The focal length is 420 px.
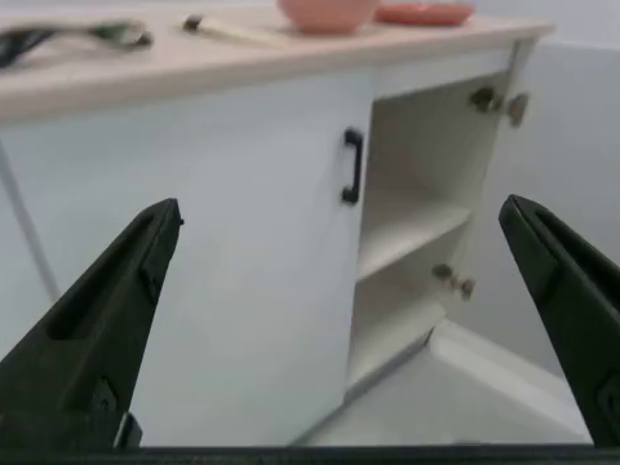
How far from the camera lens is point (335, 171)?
544mm

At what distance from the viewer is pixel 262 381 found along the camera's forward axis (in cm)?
63.8

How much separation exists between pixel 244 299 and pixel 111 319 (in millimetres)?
463

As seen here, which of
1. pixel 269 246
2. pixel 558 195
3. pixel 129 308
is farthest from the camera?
pixel 558 195

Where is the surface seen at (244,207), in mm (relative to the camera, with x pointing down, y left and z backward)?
(-28, 75, -476)

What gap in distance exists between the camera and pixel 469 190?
2.897 feet

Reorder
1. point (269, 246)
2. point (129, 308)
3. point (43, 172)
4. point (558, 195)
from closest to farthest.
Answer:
1. point (129, 308)
2. point (43, 172)
3. point (269, 246)
4. point (558, 195)

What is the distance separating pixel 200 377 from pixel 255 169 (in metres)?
0.287

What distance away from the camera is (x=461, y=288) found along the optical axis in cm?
97.8

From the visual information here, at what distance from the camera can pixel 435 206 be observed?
921 mm

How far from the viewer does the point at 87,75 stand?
1.055 ft

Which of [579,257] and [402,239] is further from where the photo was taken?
[402,239]

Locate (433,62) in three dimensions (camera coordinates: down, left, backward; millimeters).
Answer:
(-232, -167, -573)

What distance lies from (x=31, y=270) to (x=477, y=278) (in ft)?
2.784

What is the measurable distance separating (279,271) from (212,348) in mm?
130

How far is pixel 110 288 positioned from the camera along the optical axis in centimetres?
9.2

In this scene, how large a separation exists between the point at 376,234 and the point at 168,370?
1.539ft

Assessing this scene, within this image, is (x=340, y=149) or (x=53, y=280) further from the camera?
(x=340, y=149)

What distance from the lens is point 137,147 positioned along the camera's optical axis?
372 mm

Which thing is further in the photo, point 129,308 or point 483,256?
point 483,256

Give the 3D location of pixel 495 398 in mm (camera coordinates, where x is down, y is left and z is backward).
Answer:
(389, -433, -970)

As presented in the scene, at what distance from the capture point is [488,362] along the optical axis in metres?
1.000

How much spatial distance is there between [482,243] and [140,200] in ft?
2.424
